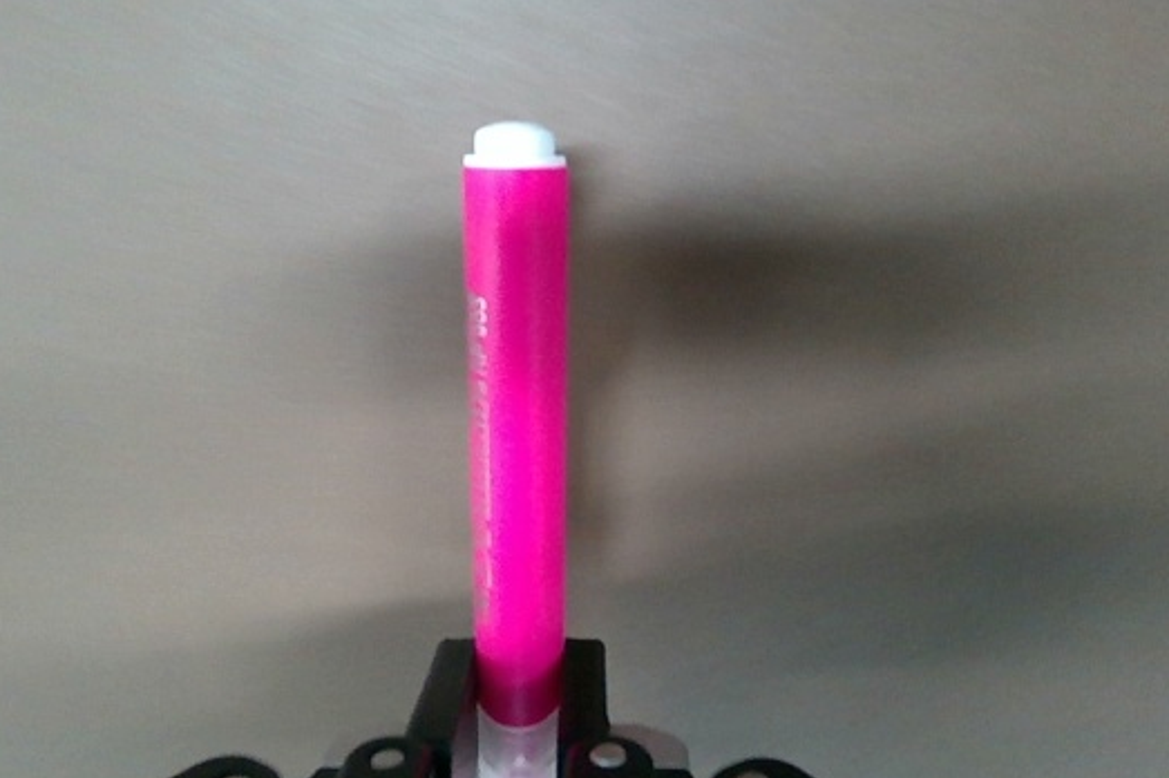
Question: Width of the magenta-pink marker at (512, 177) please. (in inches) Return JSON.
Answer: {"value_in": 0.6}

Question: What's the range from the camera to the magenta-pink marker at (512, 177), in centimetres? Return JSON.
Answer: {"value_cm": 12.0}

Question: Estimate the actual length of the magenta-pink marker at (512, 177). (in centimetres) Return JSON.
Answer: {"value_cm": 9.6}

